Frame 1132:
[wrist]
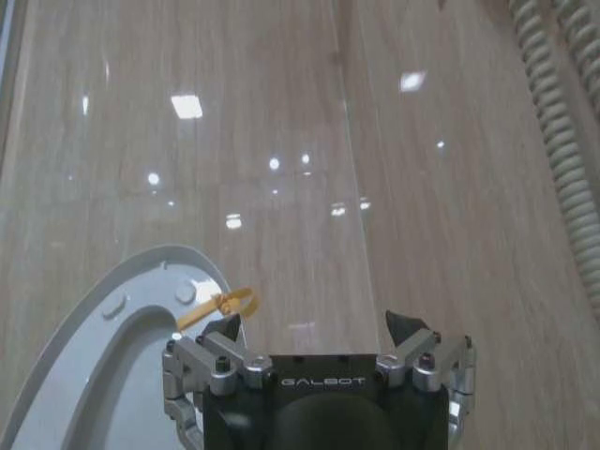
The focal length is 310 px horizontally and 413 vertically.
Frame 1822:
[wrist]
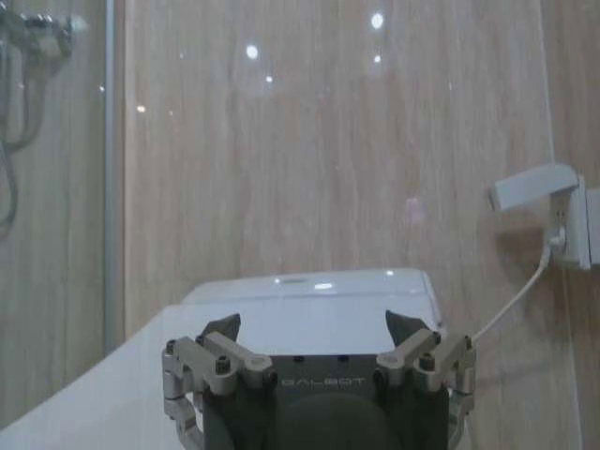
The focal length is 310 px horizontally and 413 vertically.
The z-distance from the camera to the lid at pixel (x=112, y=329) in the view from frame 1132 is 51.9 centimetres.
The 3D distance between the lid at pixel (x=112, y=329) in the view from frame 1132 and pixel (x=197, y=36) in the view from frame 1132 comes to 77.2 centimetres.
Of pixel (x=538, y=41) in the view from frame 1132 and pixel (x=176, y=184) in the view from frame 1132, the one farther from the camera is pixel (x=176, y=184) in the view from frame 1132.
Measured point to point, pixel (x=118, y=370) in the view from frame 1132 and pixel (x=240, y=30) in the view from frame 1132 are 84.4 centimetres apart.
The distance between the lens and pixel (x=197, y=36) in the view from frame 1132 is 98.5 centimetres.
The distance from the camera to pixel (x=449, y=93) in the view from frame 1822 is 73.8 centimetres.
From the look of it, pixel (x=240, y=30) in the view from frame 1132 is 99.8 centimetres from the camera.
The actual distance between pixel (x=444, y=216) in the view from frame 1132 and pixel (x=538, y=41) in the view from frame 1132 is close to 21.8 centimetres.
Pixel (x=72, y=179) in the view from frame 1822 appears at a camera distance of 82.1 centimetres.
